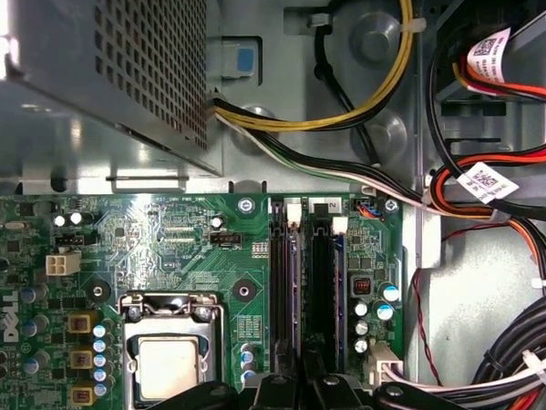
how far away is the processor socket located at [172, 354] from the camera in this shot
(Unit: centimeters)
about 17.7 cm
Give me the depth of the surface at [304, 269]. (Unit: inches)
about 6.7 in
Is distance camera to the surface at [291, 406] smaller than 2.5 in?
no
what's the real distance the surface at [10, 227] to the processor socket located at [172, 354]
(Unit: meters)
about 0.106 m
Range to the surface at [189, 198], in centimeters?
about 18.4 cm
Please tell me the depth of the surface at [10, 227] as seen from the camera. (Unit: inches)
about 7.2 in
